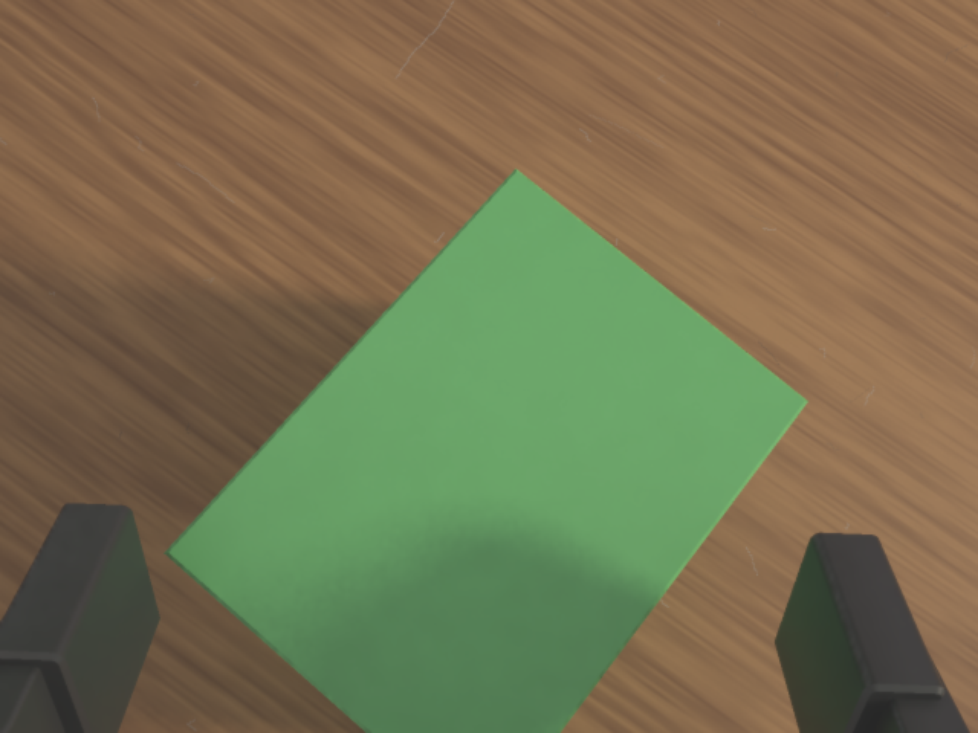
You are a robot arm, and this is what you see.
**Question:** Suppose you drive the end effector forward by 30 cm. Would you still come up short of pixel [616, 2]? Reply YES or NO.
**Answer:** NO.

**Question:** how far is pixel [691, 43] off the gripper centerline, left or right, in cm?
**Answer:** Right: 4.8 cm.

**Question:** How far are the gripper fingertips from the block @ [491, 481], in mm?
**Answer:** 16 mm.

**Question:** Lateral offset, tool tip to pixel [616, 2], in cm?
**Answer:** Right: 3.0 cm.

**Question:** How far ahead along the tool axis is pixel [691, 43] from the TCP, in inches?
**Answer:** 6.1 in.

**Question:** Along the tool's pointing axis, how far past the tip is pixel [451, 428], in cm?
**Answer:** 2.1 cm.

